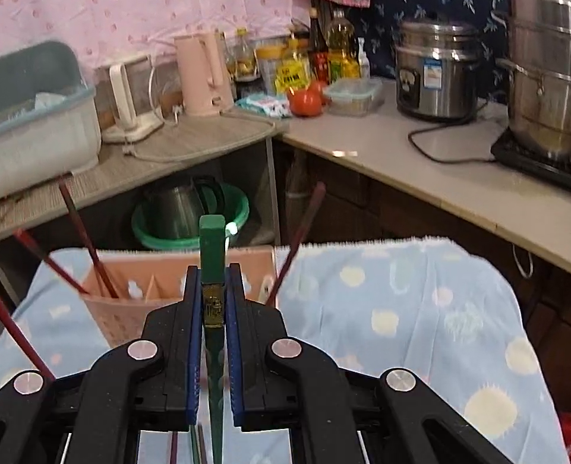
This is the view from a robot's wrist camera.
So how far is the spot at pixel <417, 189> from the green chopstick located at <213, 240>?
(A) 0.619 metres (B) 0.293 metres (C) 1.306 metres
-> A
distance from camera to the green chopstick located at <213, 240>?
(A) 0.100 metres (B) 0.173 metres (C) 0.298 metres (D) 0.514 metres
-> A
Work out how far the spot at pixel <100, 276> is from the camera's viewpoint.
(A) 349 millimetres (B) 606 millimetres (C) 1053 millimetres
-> A
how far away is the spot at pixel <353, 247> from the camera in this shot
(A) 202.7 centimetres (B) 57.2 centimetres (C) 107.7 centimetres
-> B
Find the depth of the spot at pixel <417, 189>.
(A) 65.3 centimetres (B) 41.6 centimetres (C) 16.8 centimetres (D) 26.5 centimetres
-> A
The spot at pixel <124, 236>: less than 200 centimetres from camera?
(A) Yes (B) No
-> A
